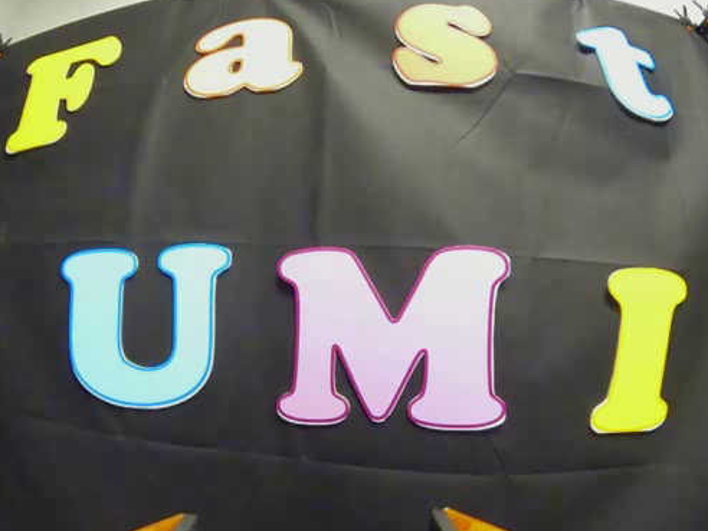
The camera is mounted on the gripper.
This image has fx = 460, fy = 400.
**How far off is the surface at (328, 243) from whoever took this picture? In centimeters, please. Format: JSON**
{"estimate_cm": 73.3}

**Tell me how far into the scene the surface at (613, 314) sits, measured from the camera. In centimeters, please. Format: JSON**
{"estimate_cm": 68.7}

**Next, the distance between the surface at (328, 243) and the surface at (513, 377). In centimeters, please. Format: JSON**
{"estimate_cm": 37.6}

